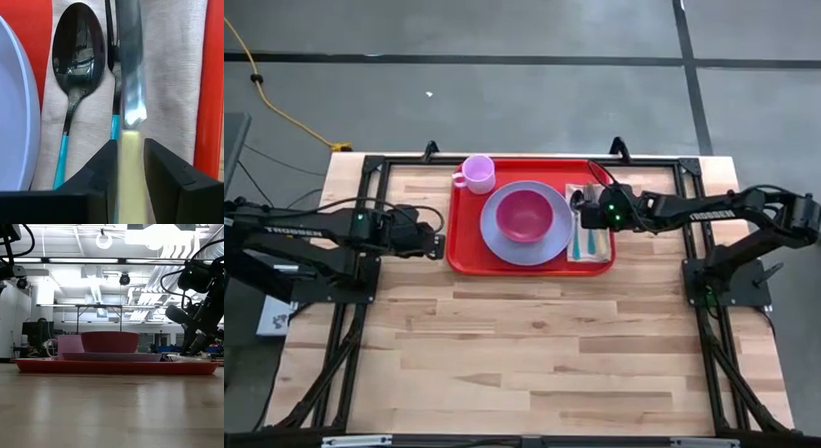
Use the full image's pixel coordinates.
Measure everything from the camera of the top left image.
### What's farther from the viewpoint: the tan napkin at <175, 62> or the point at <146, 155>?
The tan napkin at <175, 62>.

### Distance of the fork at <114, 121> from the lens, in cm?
Roughly 14.1 cm.

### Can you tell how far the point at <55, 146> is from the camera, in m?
Approximately 0.156 m.

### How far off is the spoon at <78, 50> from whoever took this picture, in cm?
Close to 14.5 cm.

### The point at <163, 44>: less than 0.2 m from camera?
yes

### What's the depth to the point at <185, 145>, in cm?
I'd say 11.7 cm.

